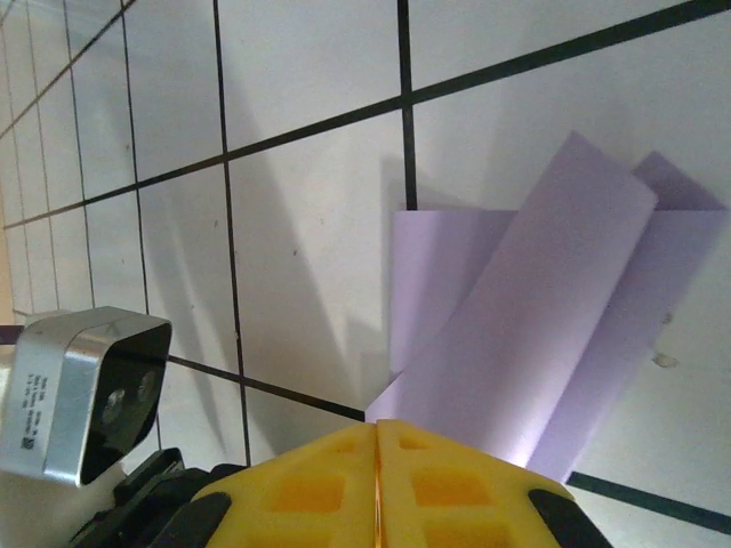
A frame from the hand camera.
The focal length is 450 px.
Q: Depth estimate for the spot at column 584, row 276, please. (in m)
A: Approx. 0.10 m.
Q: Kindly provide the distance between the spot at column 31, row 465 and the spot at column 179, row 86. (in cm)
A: Approx. 17 cm.
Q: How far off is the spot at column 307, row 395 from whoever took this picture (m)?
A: Approx. 0.17 m.
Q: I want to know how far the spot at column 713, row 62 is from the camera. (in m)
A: Approx. 0.08 m.
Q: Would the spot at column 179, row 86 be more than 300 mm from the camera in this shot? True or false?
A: False.
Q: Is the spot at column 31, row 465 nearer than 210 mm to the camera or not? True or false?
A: True.
